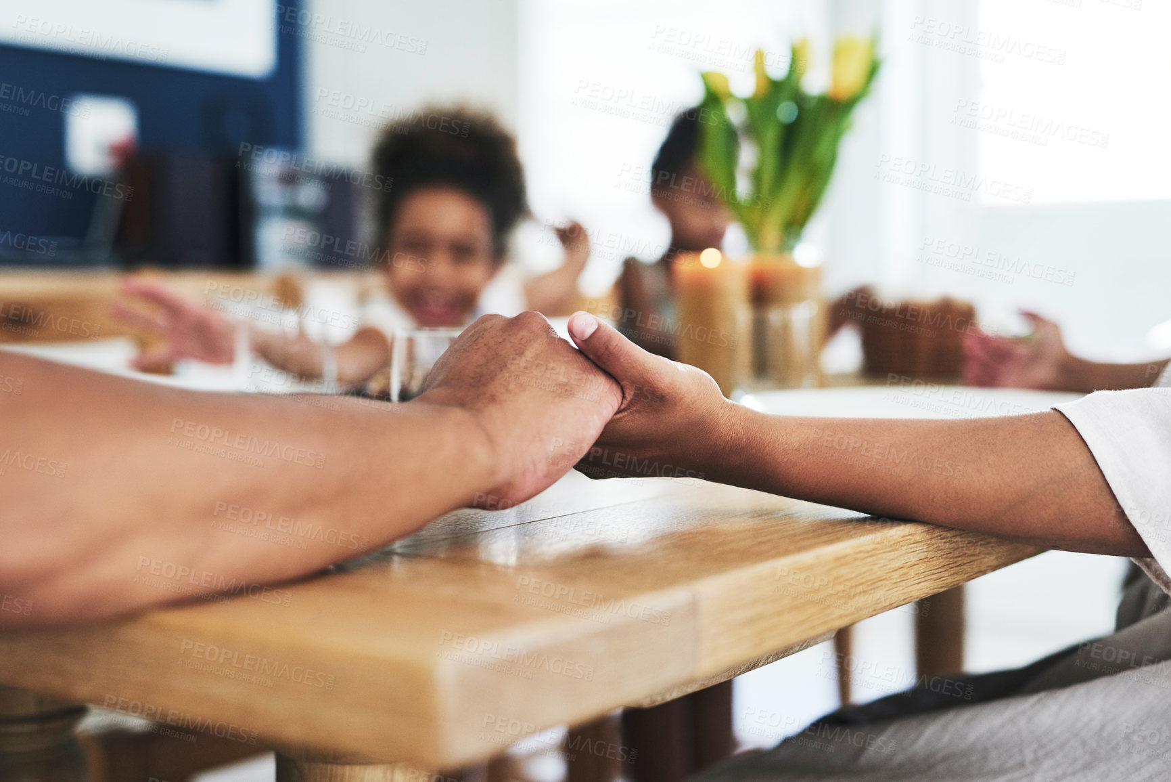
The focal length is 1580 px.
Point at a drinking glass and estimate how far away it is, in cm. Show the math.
Location: (416, 359)
Opposite edges: (390, 399), (437, 328)
Size in the image = sqrt((437 - 390)^2 + (399 - 328)^2) = 85 px
True size: about 6.3 cm
Distance from the camera = focal length * true size / size in the image = 1580 * 6.3 / 85 = 117.1 cm
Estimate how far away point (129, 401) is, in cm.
87.4
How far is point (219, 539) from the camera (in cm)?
88.7
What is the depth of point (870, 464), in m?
1.093
